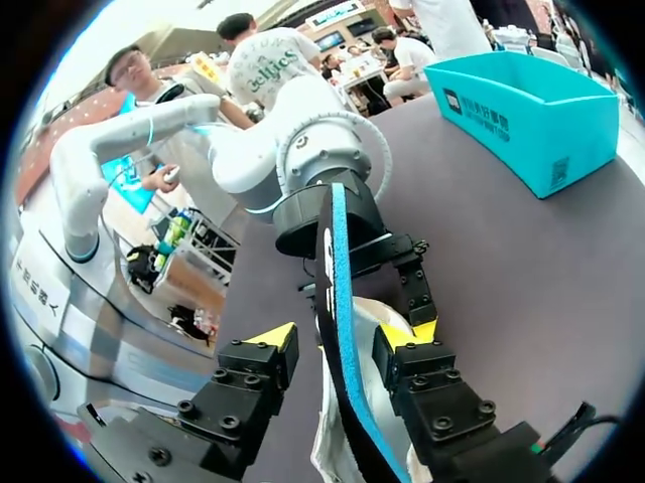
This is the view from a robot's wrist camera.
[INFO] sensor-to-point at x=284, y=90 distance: 238 millimetres
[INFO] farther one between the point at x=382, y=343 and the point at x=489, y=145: the point at x=489, y=145
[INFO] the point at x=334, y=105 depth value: 228 millimetres
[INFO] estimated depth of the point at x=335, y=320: 80 millimetres
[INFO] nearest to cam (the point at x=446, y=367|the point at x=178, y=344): the point at x=446, y=367
